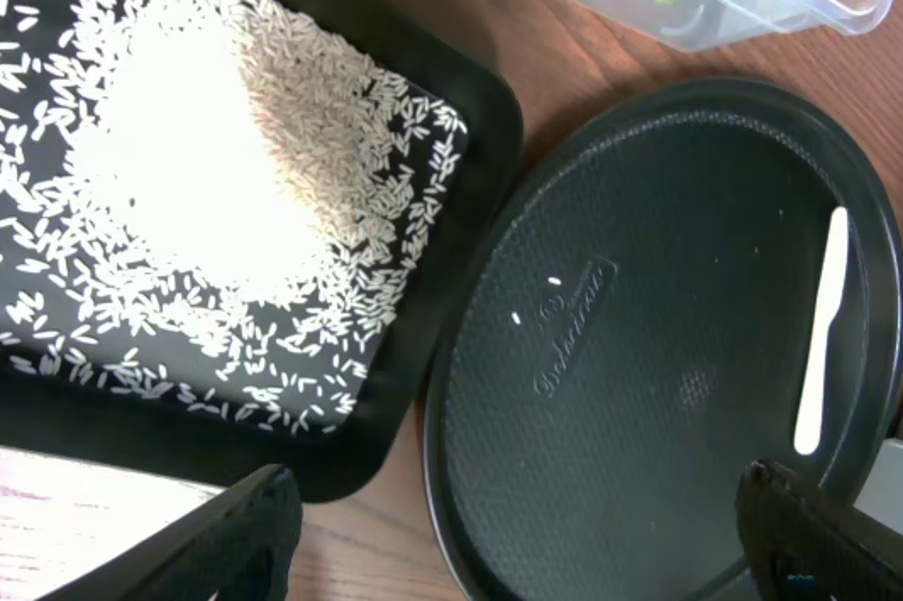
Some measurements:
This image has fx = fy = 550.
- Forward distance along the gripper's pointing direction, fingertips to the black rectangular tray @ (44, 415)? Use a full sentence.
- Measured along the approach axis, the fingertips are short of the black rectangular tray @ (44, 415) by 0.088 metres.
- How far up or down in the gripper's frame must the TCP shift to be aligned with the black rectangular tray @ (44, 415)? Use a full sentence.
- For the arm to point straight at the black rectangular tray @ (44, 415), its up/down shift in the tool frame is 0.054 metres down.
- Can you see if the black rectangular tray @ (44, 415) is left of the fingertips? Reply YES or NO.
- YES
